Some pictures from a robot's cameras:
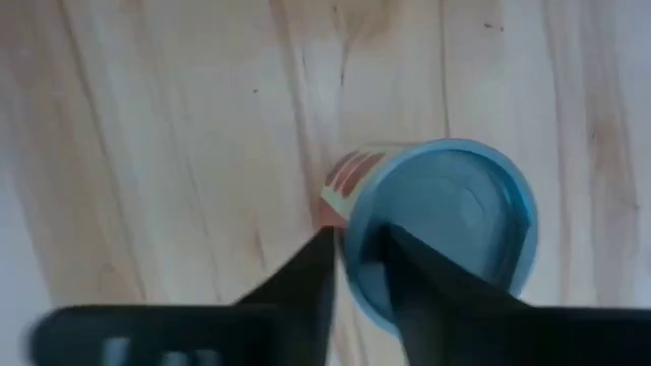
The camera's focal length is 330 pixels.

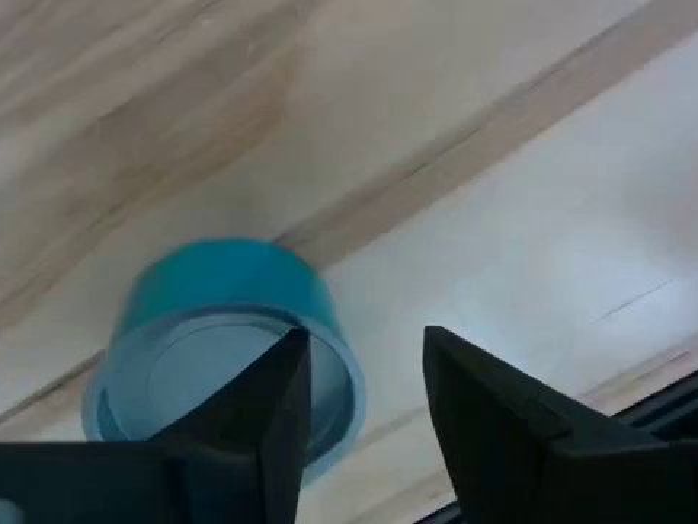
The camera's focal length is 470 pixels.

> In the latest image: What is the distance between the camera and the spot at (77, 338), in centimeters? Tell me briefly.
Looks like 11.8 cm.
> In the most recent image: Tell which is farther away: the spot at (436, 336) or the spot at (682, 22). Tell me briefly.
Farther: the spot at (682, 22)
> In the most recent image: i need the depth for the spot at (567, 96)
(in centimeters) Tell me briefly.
12.5 cm or so.
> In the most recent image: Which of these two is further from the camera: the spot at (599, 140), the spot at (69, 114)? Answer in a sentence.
I think the spot at (599, 140).
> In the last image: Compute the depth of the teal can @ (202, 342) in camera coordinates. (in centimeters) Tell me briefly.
Roughly 12.3 cm.
